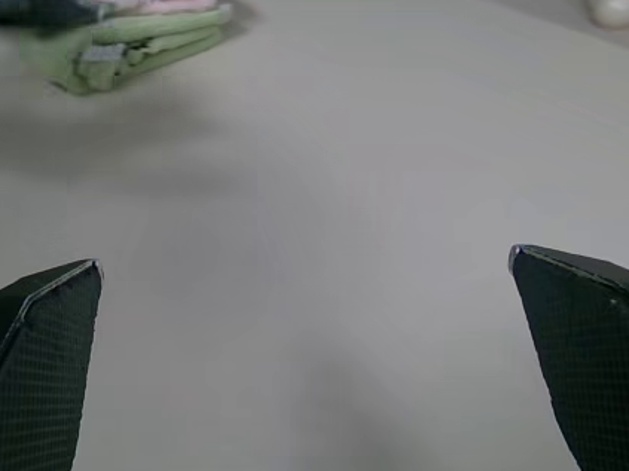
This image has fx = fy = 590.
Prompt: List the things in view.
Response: Folded cloths, pale surface, rounded white object, gripper fingers

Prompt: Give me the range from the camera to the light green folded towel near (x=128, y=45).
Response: Around 17.0 inches.

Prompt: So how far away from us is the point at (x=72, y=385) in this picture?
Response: Around 3.2 inches.

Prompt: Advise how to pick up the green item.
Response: Pinch the folded layers together and lift gently

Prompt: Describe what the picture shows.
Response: Two dark, ridged gripper fingers are spread open over a mostly bare pale surface, with folded green, pink and dark cloths at the top left and part of a rounded white object at the top right.

